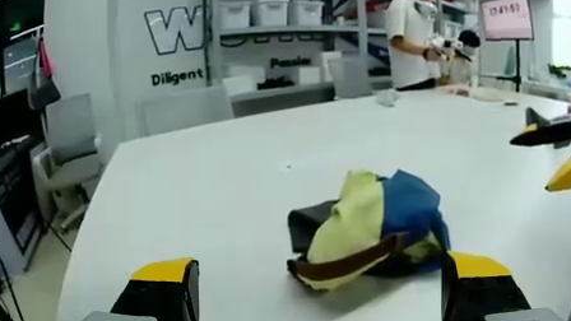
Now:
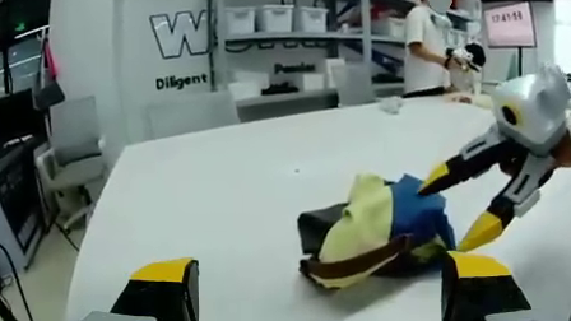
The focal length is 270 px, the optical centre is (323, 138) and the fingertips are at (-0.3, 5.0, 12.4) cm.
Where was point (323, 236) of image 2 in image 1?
[311, 235]
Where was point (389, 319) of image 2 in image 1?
[383, 319]
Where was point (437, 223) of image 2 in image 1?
[431, 221]
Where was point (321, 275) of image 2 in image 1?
[309, 276]
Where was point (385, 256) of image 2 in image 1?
[375, 256]
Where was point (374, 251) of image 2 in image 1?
[364, 251]
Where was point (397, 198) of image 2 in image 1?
[388, 195]
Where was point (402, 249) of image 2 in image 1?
[393, 248]
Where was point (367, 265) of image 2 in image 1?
[357, 266]
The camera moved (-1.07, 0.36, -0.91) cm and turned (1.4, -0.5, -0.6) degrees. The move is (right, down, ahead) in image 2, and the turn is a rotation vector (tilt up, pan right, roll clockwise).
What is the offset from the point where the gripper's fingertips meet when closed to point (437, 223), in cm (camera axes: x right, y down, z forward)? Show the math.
In image 1: (431, 221)
Lens distortion: too large to triangulate
Depth by eye ≈ 29.4 cm
Right of the camera ≈ 13.8 cm
Down from the camera ≈ 10.3 cm
From the fingertips = (right, down, depth) - fingertips = (13.8, 10.3, 29.4) - (-0.3, 5.0, 12.4) = (14.1, 5.3, 17.0) cm
If I closed now, would that point be between the fingertips? no
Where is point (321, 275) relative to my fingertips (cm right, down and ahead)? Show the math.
In image 1: (309, 276)
Lens distortion: too large to triangulate
Depth by eye ≈ 24.4 cm
Right of the camera ≈ -0.1 cm
Down from the camera ≈ 13.7 cm
From the fingertips = (right, down, depth) - fingertips = (-0.1, 13.7, 24.4) - (-0.3, 5.0, 12.4) = (0.2, 8.7, 12.0) cm
If I closed now, would that point be between the fingertips? no
